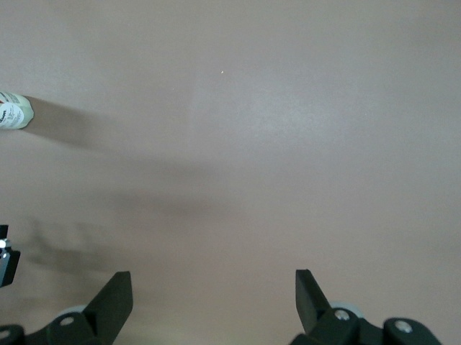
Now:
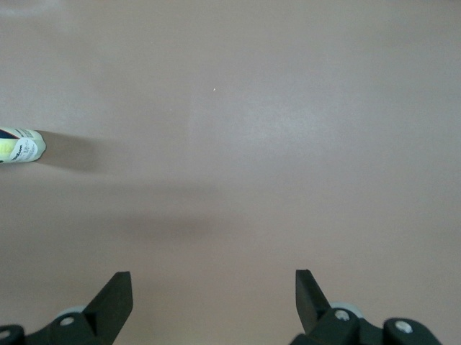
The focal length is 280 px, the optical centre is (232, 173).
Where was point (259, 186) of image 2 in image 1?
[259, 180]
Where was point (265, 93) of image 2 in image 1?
[276, 82]
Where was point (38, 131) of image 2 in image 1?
[26, 97]
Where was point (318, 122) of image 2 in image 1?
[328, 119]
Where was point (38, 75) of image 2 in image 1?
[30, 34]
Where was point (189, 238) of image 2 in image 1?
[180, 228]
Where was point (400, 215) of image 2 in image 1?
[401, 225]
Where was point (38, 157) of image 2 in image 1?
[24, 125]
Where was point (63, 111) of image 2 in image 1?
[56, 77]
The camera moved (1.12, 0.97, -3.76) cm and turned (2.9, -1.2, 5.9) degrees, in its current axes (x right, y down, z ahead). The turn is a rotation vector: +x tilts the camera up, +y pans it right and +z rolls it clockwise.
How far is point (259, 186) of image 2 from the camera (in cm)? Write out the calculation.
Same point in image 1: (259, 180)
Lens distortion: small
With the camera's turn undone = (259, 180) rotated by (-2.9, 1.2, -5.9) degrees = (266, 191)
Parallax in x = 266 - 259 = 7 px, too small to triangulate
Depth by eye ≈ 64.3 cm
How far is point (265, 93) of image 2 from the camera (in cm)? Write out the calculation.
Same point in image 1: (276, 82)
Lens distortion: small
With the camera's turn undone = (276, 82) rotated by (-2.9, 1.2, -5.9) degrees = (273, 93)
Parallax in x = 273 - 265 = 8 px, too small to triangulate
Depth by eye ≈ 62.4 cm
